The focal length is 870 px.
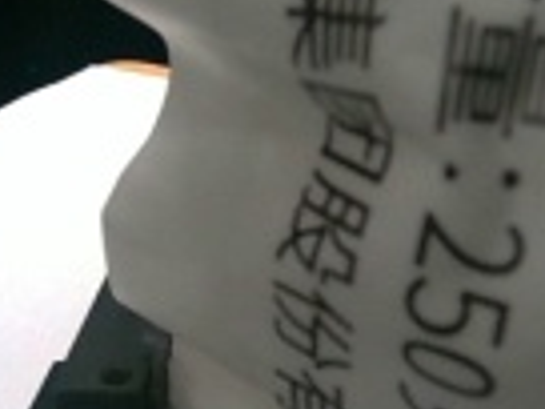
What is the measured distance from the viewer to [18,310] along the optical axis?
314mm

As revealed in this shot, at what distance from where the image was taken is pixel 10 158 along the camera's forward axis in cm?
42.9

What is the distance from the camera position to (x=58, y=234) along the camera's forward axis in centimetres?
36.5

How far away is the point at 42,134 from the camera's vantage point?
454 mm
